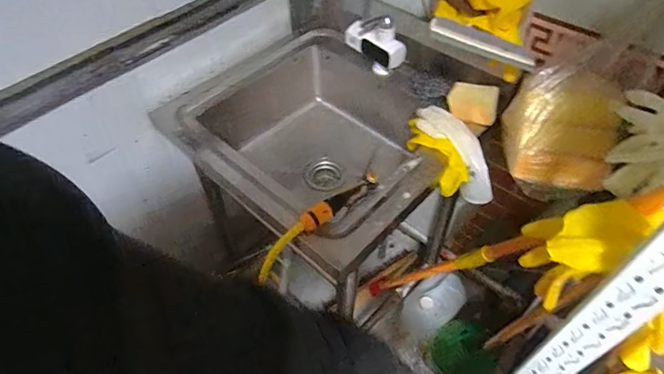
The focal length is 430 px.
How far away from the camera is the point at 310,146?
132.8cm

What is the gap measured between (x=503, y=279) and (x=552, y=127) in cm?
67.0

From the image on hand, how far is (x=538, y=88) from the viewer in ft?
2.473

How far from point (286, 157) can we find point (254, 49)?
13.23 inches

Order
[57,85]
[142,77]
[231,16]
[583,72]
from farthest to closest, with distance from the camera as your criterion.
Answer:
[231,16], [142,77], [57,85], [583,72]

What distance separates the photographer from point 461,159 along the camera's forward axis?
87.4cm

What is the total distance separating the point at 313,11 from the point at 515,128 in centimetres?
66.4

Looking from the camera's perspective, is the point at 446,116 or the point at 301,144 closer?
the point at 446,116

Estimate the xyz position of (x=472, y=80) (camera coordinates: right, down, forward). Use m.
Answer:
(0.318, -0.242, 0.973)

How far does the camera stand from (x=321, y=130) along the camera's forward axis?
1.312 meters

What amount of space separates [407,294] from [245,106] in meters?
0.734

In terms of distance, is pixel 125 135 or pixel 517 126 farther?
pixel 125 135

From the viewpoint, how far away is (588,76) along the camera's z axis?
0.690 m

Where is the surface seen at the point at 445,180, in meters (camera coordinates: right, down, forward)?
(0.231, -0.012, 0.874)

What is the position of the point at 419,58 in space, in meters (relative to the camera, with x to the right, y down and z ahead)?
(0.215, -0.317, 1.059)

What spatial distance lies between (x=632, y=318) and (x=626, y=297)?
0.033 meters

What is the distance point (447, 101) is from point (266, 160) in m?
0.567

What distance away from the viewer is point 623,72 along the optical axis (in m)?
0.662

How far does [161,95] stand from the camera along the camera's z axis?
998mm

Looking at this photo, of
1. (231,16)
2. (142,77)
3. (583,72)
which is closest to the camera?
(583,72)

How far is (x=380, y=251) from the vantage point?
5.217 ft

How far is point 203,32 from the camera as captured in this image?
3.305 feet

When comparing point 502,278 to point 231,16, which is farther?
point 502,278
